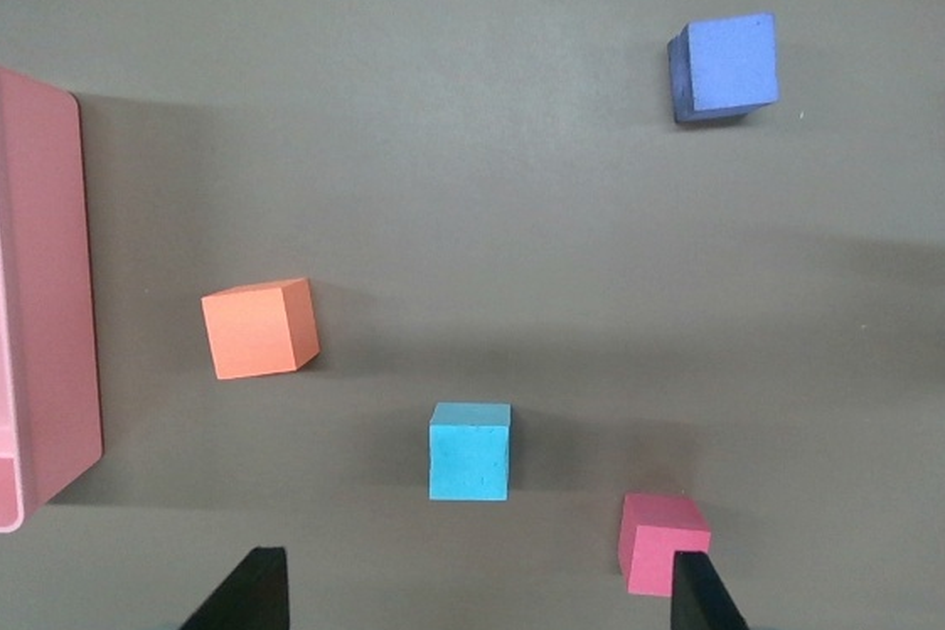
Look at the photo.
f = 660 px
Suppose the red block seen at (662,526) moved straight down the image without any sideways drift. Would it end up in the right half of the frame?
Yes
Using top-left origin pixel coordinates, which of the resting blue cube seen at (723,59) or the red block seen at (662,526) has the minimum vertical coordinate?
The resting blue cube
